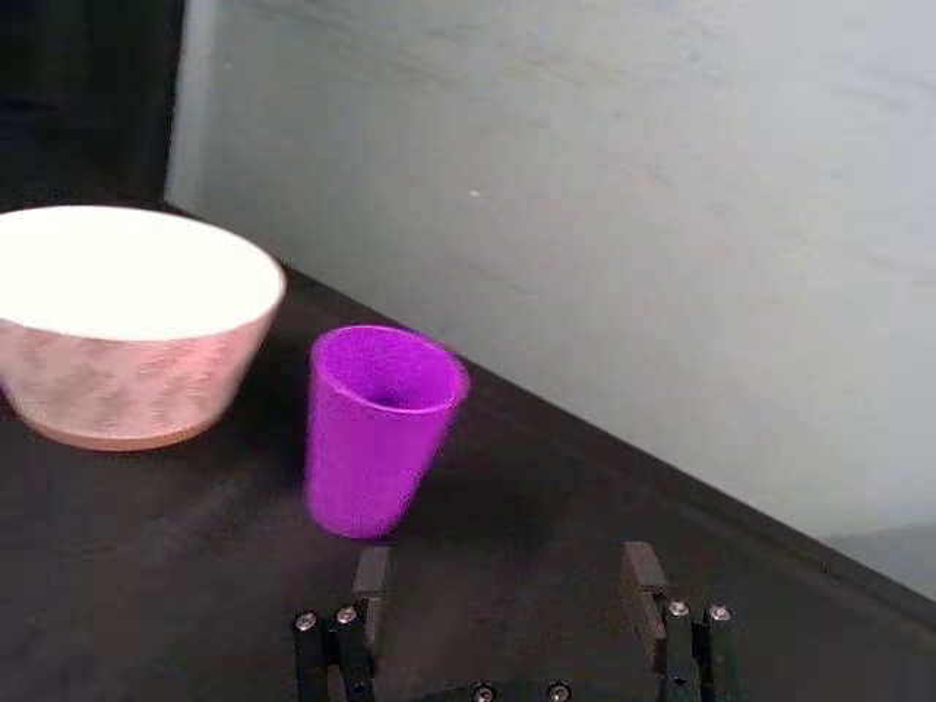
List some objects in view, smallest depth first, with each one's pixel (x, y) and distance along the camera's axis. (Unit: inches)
- purple cup: [385, 399]; 11.1 in
- pink and white bowl: [122, 328]; 12.6 in

